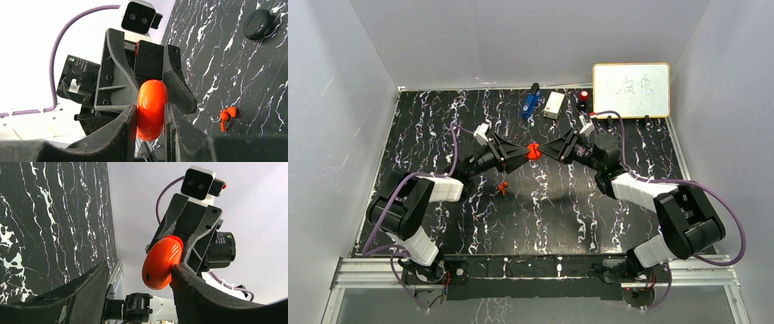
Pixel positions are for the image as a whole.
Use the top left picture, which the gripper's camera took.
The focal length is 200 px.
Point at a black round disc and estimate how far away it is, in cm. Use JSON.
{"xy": [258, 24], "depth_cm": 30.3}
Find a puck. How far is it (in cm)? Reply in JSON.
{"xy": [152, 94], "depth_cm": 14.6}
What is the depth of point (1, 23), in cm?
60.1
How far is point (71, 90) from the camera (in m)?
0.296
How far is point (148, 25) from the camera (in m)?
0.286
